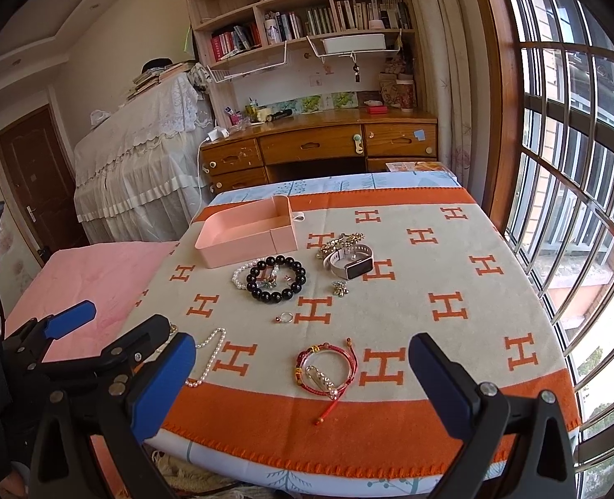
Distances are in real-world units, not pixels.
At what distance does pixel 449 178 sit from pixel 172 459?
767mm

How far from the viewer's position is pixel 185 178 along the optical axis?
126.1 centimetres

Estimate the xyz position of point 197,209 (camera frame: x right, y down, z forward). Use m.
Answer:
(-0.630, -0.232, 1.351)

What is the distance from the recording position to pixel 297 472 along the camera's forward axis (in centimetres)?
16.1

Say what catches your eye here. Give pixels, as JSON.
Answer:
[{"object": "black bead bracelet", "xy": [277, 279]}, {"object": "watch", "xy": [351, 262]}, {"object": "pink open box", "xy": [248, 235]}, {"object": "ring", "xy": [284, 317]}, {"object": "red cord bracelet", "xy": [327, 373]}]

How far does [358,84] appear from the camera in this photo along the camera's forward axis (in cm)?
130.2

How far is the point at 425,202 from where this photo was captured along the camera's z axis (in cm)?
47.5

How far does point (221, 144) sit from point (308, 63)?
773mm

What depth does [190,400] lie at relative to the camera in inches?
9.25

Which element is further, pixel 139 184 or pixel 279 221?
pixel 139 184

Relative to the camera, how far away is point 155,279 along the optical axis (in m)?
0.441

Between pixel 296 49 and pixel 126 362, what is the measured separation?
163.5 cm

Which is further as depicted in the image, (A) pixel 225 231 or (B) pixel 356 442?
(A) pixel 225 231

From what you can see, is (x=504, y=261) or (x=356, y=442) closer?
(x=356, y=442)

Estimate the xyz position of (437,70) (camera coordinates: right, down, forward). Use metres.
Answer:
(0.537, -0.741, 0.740)

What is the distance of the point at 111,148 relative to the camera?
4.319 feet

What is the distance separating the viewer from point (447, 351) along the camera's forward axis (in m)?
0.231

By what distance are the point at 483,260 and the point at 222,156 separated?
1.238 meters
